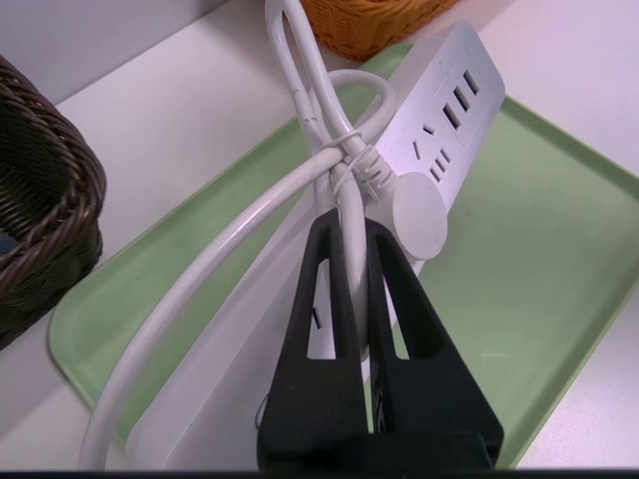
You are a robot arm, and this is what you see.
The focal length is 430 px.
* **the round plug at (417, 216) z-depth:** 18.6 cm
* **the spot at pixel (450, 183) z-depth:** 23.1 cm
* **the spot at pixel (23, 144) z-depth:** 26.8 cm
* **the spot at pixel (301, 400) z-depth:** 9.0 cm
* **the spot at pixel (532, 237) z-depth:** 31.5 cm
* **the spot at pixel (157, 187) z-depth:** 33.3 cm
